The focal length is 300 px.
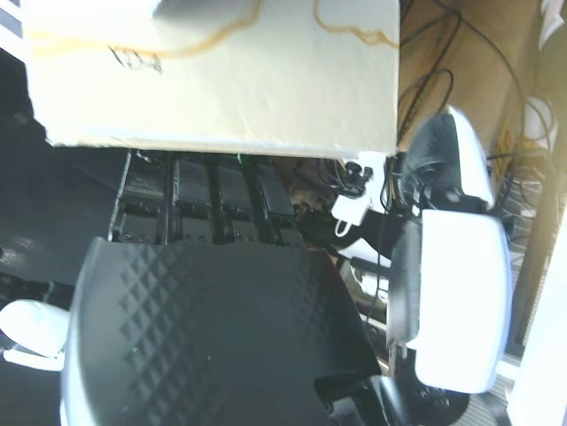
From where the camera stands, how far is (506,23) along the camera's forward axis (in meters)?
0.53

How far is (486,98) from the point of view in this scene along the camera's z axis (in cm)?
50.3

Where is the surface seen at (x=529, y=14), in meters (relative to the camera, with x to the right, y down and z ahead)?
(0.440, -0.407, 0.521)

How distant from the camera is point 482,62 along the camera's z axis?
527 millimetres

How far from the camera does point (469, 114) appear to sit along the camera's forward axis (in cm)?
50.2

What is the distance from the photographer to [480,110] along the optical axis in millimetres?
499

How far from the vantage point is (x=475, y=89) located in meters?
0.51

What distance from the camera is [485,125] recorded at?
48.9 centimetres

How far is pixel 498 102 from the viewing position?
49.5cm

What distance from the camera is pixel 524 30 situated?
20.57 inches
